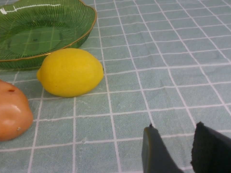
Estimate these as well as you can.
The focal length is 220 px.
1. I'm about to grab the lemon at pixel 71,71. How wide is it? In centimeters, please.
Approximately 8.0 centimeters.
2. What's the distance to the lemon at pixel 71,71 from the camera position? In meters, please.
Approximately 0.274 meters.
